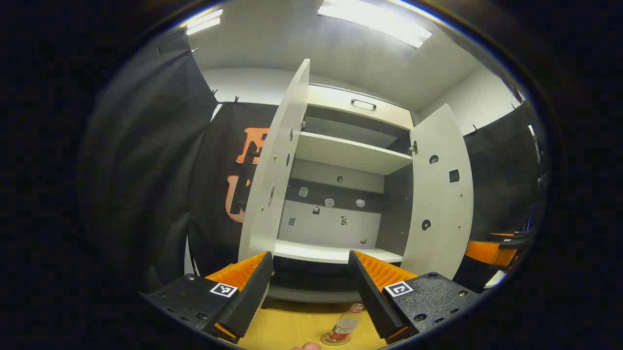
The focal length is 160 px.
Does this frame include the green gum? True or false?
False
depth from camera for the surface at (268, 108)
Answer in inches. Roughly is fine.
42 inches
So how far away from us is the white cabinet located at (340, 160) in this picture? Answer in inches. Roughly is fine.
28 inches
